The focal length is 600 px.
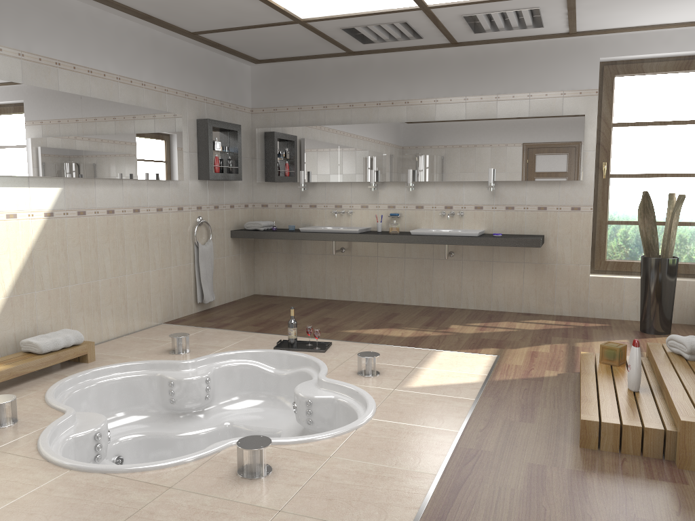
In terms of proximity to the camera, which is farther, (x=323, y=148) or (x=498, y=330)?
(x=323, y=148)

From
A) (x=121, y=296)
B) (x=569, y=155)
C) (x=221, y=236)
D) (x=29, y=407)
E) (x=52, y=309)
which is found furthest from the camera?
(x=221, y=236)

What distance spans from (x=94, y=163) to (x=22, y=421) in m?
2.11

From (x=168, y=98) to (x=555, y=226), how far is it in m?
3.81

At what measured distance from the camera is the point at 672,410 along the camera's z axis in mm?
2811

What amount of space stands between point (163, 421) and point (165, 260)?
1.82 m

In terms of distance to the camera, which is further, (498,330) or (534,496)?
(498,330)

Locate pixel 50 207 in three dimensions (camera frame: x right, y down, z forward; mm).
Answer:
(-2116, -375, 4289)

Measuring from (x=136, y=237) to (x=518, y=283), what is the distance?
3617 mm

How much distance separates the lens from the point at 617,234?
18.9 feet

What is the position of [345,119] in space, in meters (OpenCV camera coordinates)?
(-0.02, -1.50, 6.43)

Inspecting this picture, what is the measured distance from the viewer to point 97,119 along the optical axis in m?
4.56

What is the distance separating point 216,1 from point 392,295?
132 inches

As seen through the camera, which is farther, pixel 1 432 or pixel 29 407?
pixel 29 407

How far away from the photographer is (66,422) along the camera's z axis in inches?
124

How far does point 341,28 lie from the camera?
5184 millimetres

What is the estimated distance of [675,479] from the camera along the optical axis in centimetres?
252

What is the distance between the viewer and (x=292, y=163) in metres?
6.62

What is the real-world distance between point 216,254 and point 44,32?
2698 mm

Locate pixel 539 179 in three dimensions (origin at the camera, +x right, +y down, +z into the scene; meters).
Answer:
(1.83, -0.77, 5.71)

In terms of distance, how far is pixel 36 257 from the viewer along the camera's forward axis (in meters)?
4.19

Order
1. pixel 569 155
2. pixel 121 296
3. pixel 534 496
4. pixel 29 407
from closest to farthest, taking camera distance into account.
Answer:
pixel 534 496 < pixel 29 407 < pixel 121 296 < pixel 569 155

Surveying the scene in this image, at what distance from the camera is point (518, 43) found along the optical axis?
5730mm
